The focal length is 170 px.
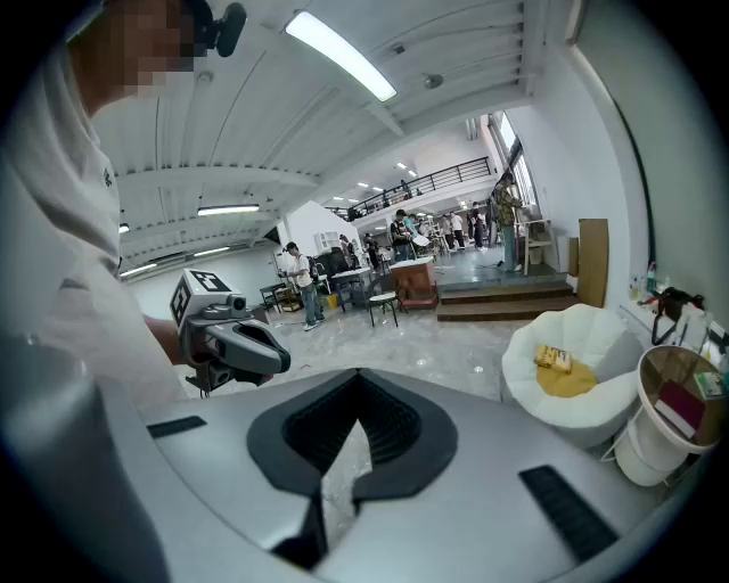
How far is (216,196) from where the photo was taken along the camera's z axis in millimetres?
2502

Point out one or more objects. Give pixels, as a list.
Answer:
- book (554, 359)

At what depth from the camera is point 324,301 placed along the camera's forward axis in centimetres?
420.0

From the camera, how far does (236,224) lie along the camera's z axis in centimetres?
407.6

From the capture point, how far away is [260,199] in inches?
133.92

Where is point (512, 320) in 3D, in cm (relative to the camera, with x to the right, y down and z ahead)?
(175.6, 37.4, 163.9)

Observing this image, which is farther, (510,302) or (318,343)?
(318,343)

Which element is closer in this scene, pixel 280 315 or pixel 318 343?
pixel 318 343

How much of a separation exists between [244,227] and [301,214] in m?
1.820

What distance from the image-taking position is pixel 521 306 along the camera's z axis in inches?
65.36

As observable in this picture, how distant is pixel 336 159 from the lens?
2.782 meters

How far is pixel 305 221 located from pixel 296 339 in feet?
11.698

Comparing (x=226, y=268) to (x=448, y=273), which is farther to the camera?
(x=226, y=268)

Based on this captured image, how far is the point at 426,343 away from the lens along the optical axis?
5.917 ft

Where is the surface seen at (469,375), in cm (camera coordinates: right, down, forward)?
(87.0, 70.4, 118.4)

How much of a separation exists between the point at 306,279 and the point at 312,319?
810 mm

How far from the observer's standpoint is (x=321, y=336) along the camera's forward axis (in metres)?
2.731

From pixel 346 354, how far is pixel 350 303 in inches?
79.04
